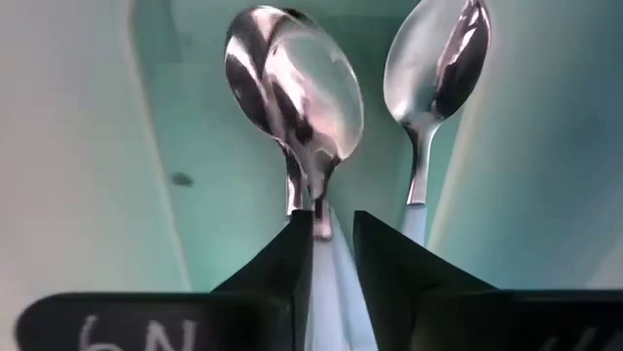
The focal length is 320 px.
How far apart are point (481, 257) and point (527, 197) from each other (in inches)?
1.34

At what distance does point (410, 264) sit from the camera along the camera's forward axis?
6.8 centimetres

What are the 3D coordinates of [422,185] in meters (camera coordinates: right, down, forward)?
(0.043, 0.004, 0.120)

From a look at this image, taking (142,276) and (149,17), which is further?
(142,276)

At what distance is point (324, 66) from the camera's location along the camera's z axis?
8.8 cm

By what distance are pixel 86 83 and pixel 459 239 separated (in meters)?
0.157

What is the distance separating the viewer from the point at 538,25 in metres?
0.099

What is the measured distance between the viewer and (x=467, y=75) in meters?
0.091

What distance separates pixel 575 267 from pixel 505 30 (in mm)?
118

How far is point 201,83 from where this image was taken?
107 mm

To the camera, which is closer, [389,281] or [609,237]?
[389,281]

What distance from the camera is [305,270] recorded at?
75 millimetres

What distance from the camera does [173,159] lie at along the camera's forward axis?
0.121m

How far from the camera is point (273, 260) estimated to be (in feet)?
0.228

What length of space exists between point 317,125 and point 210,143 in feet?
0.149

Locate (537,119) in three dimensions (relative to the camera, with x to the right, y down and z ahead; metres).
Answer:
(0.082, -0.020, 0.112)
